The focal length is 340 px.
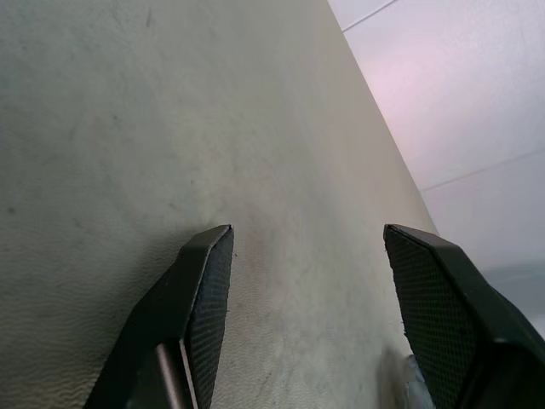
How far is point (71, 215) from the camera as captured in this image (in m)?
0.075

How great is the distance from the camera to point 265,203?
6.00 inches

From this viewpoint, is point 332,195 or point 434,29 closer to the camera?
point 332,195

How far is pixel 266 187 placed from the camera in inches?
6.18

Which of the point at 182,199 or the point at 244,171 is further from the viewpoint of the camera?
the point at 244,171

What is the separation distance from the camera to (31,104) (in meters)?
0.075

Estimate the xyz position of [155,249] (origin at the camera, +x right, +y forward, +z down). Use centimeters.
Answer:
(-3.2, 9.1, 1.2)

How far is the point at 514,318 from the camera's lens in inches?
2.32

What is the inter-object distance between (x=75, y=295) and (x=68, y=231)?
0.014 meters

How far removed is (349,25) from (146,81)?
0.531 m

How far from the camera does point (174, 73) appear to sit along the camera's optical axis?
0.404ft

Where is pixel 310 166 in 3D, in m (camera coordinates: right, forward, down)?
(0.024, 0.222, -0.026)

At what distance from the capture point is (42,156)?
7.4 cm

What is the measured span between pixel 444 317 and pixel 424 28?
59.4 centimetres

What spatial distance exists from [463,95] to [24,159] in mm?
664

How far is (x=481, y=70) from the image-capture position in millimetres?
550

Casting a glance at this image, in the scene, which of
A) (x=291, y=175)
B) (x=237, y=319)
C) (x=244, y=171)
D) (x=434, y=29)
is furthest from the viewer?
(x=434, y=29)

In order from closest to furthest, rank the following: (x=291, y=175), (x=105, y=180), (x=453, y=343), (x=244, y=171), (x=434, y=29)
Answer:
(x=453, y=343) → (x=105, y=180) → (x=244, y=171) → (x=291, y=175) → (x=434, y=29)

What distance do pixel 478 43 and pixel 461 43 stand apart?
0.081ft

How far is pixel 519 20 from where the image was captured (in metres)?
0.500

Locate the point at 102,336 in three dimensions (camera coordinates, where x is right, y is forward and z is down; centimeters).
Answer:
(-3.7, 7.2, 2.8)

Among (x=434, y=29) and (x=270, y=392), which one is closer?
(x=270, y=392)

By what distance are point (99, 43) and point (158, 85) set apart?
22mm
